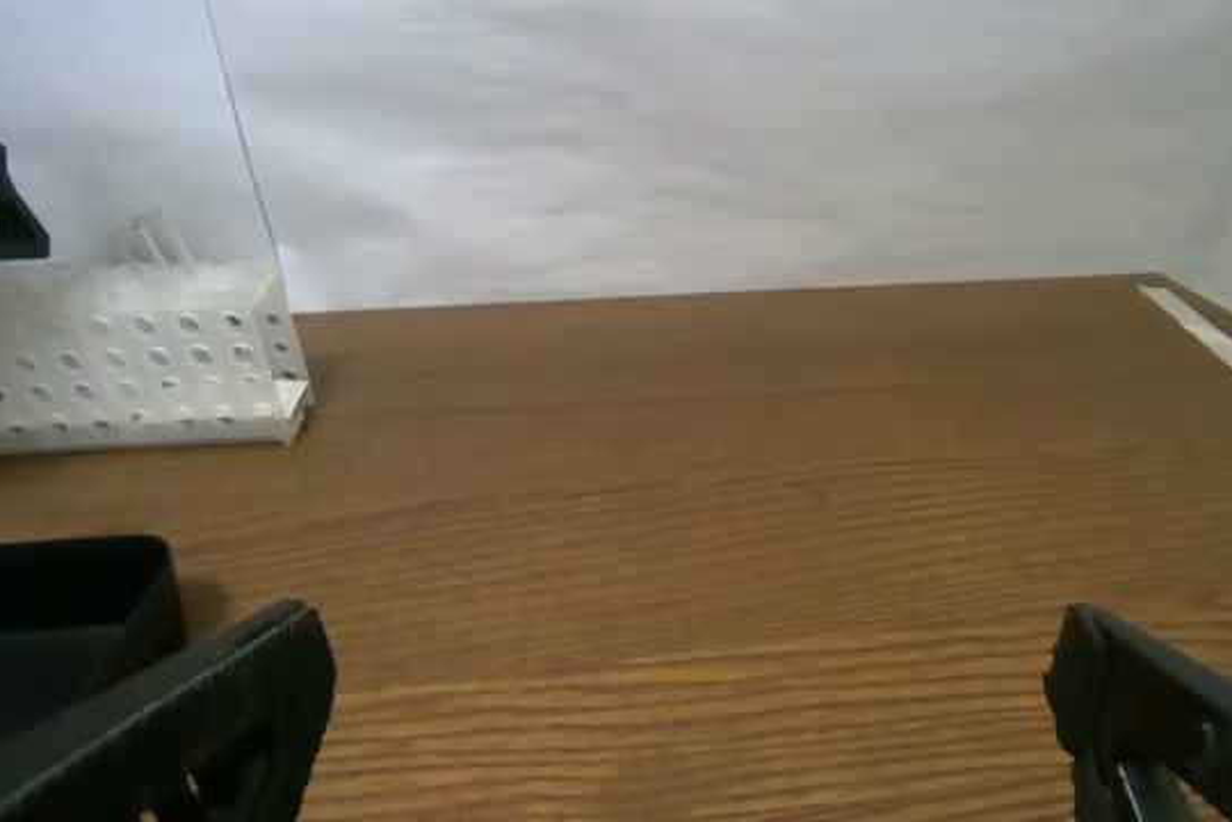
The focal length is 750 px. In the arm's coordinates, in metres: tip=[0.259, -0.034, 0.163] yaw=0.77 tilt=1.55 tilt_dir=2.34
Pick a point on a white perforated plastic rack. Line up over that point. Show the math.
White perforated plastic rack: pixel (140, 352)
Going straight down, the gripper lands: below the image
Offset right in the image ≈ -0.307 m
Offset up in the image ≈ 0.296 m
Image right, in the arm's axes = (cos(yaw), sin(yaw)) = (cos(0.77), sin(0.77)) = (0.718, 0.696)
Image up, in the arm's axes = (-sin(yaw), cos(yaw)) = (-0.696, 0.718)
Move = offset right × image right + offset up × image up = -0.307 × (0.718, 0.696) + 0.296 × (-0.696, 0.718) = (-0.426, -0.001) m
New position = tip + move = (0.259, -0.034) + (-0.426, -0.001) = (-0.167, -0.035) m
Distance to move = √((-0.426)² + (-0.001)²) = 0.426 m
Lined up already (within 0.02 m)? 0.426 ≥ 0.02, so no
